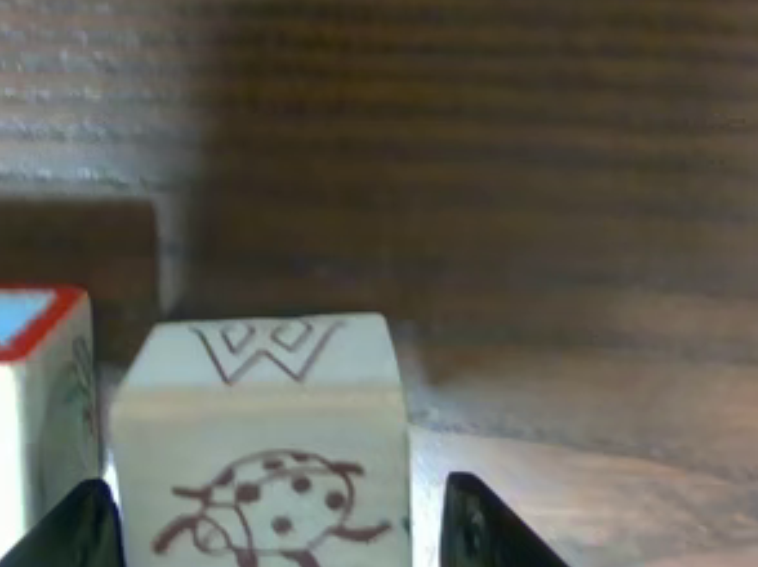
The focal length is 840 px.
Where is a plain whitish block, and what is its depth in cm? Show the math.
Location: (259, 413)
Endpoints: (118, 486), (409, 478)
Size in pixels = √((409 − 118)² + (486 − 478)²) = 291 px
True size ≈ 3.0 cm
Depth = focal length × true size ÷ size in pixels = 840 × 3.0 ÷ 291 = 8.7 cm
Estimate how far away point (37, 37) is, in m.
0.108
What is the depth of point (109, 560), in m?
0.087
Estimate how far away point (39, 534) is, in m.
0.077
